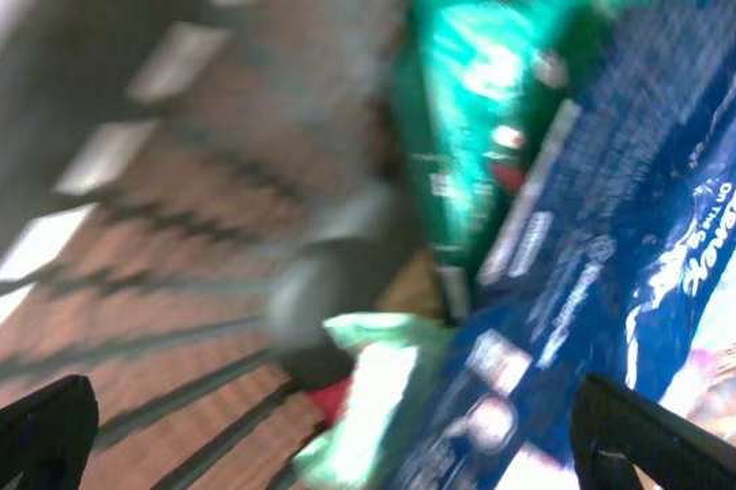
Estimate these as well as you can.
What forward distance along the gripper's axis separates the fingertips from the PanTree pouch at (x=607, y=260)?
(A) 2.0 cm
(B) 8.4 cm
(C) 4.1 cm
B
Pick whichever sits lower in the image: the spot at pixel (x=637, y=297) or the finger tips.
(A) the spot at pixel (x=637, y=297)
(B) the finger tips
B
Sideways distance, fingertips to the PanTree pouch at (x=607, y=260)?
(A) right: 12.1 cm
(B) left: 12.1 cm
A
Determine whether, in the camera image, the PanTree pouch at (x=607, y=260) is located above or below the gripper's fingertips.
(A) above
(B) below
A
